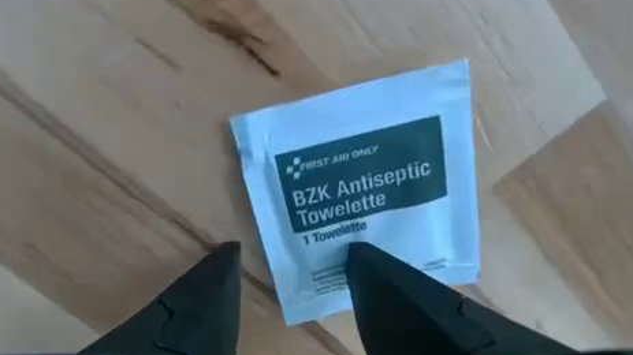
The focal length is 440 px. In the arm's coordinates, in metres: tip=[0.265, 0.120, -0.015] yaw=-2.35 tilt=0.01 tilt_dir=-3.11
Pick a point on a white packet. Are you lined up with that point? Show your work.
White packet: at (358, 167)
Where the gripper would land: (300, 257)
Error right in the picture ≈ 0.011 m
Error up in the picture ≈ 0.025 m
Picture right, in the arm's axes = (cos(yaw), sin(yaw)) = (cos(-2.35), sin(-2.35)) = (-0.703, -0.711)
Picture up, in the arm's axes = (-sin(yaw), cos(yaw)) = (0.711, -0.703)
Move = error right · picture right + error up · picture up = 0.011 · (-0.703, -0.711) + 0.025 · (0.711, -0.703) = (0.010, -0.025) m
New position = tip + move = (0.265, 0.120) + (0.010, -0.025) = (0.275, 0.095) m
Distance to move = √(0.010² + (-0.025)²) = 0.027 m
Lined up (within 0.02 m)? 0.027 ≥ 0.02, so no
